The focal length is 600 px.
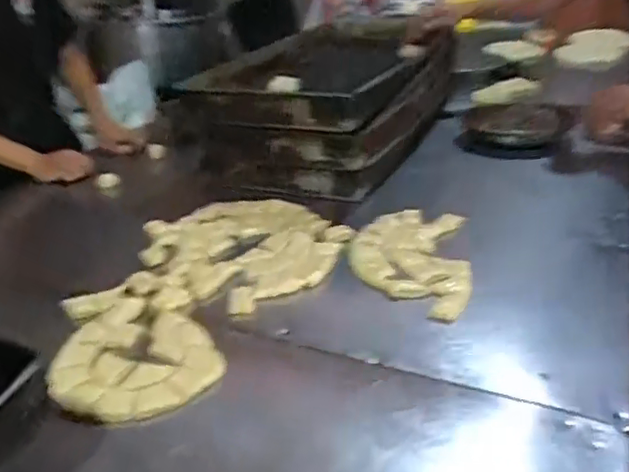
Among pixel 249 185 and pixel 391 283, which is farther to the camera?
pixel 249 185

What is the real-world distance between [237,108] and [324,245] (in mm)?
307

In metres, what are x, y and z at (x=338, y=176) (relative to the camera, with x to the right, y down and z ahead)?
(0.043, -0.106, 1.083)

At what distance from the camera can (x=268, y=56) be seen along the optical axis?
4.699 feet

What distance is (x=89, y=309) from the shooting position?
82.6 cm

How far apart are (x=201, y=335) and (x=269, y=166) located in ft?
1.44

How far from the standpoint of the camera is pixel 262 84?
1445mm

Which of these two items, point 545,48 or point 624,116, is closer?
point 624,116

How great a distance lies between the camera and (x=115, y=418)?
2.087 feet

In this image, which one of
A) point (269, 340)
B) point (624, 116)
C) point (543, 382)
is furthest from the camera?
point (624, 116)

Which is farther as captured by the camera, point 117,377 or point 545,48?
point 545,48

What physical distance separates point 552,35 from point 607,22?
0.18 metres

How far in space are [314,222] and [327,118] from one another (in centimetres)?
17.2

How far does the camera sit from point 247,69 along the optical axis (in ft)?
4.68

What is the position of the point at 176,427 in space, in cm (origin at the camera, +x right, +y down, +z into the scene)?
(-14.5, 20.1, 63.1)

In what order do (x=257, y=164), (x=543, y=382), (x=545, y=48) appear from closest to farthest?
(x=543, y=382) → (x=257, y=164) → (x=545, y=48)

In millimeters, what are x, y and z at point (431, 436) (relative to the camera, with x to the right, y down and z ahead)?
(118, 202, 614)

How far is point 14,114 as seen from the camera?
4.852 ft

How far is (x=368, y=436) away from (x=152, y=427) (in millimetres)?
226

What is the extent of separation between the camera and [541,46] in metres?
2.07

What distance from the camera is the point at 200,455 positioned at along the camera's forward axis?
23.71 inches

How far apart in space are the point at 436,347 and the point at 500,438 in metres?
0.14

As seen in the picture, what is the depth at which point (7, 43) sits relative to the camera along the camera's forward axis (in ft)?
4.39
